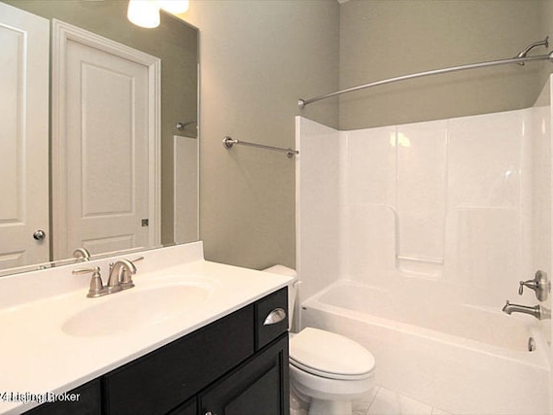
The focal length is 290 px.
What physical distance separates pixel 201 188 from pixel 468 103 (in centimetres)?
203

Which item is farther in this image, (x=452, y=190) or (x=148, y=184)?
(x=452, y=190)

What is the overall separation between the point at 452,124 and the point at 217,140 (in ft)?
5.82

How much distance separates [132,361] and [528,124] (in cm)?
249

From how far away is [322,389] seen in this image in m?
1.29

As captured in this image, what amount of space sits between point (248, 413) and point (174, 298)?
44cm

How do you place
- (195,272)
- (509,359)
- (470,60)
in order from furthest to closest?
1. (470,60)
2. (509,359)
3. (195,272)

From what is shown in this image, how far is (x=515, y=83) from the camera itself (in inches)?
76.6

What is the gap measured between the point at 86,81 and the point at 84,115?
4.7 inches

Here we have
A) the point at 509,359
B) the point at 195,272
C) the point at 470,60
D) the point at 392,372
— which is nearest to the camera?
the point at 195,272

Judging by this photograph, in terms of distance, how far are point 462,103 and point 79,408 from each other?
103 inches

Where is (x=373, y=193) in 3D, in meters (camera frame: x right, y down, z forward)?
(0.83, -0.12, 2.45)

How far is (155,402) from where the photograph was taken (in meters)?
0.63

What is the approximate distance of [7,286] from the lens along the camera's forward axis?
0.84m

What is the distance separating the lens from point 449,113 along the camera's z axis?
7.09 feet

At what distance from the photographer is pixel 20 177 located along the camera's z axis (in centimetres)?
89

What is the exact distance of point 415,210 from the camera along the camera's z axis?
2284mm

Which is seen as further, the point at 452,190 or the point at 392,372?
the point at 452,190

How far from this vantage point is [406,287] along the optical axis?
229 centimetres

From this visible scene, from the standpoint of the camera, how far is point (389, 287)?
236cm

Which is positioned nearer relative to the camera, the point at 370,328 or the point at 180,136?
the point at 180,136

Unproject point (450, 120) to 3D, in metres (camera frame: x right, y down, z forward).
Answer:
(1.31, -0.66, 2.15)

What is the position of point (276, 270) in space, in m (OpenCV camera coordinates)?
(0.00, 0.37, 1.71)
